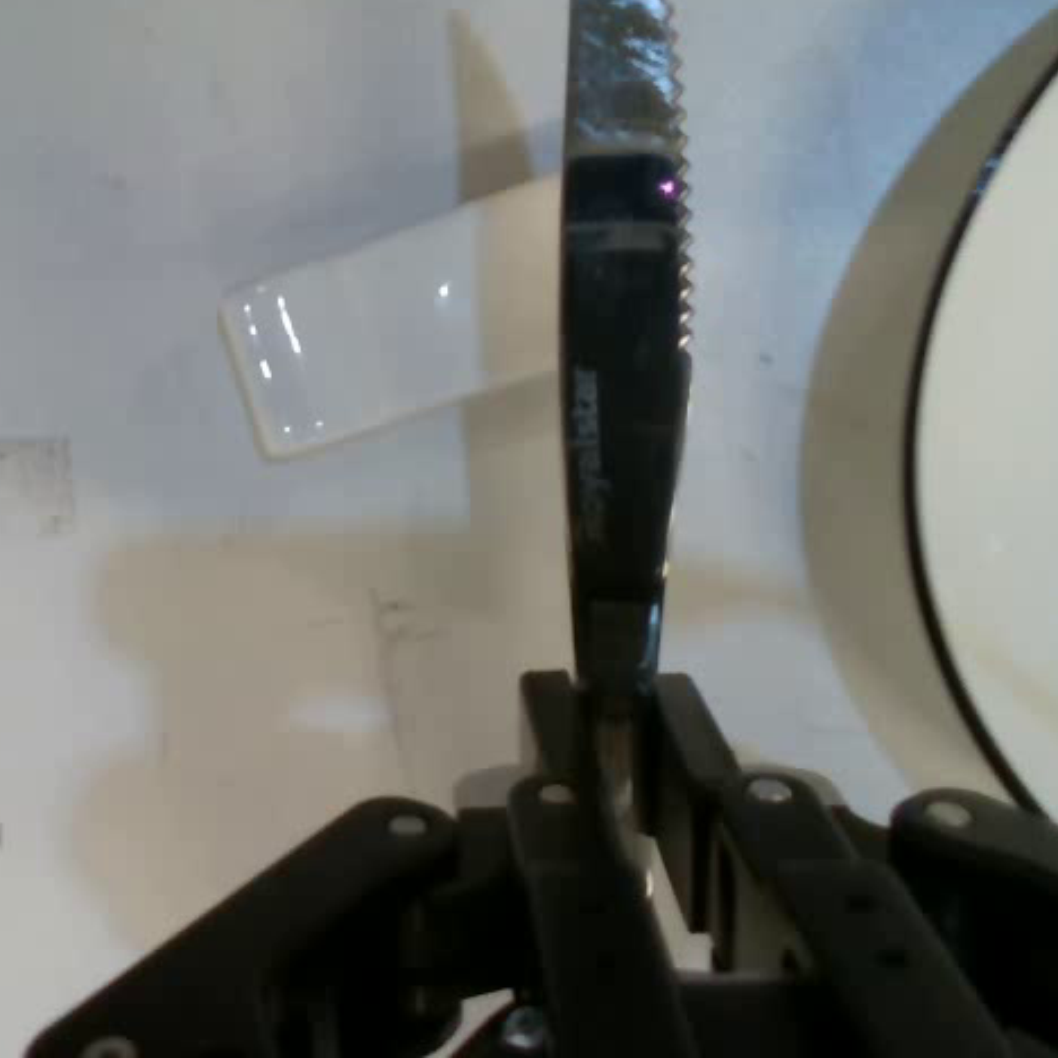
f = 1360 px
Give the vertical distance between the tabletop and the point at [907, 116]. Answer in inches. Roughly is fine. About 0 inches
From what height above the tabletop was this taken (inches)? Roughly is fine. About 10 inches
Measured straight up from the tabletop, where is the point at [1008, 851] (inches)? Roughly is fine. About 5 inches
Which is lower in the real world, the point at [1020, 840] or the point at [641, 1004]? The point at [1020, 840]
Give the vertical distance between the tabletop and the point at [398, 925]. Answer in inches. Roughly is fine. About 5 inches
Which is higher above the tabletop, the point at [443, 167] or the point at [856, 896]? The point at [856, 896]
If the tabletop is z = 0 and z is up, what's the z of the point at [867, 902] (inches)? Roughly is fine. About 5 inches
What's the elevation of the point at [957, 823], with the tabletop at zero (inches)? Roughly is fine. About 4 inches
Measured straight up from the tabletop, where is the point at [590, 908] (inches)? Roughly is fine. About 6 inches
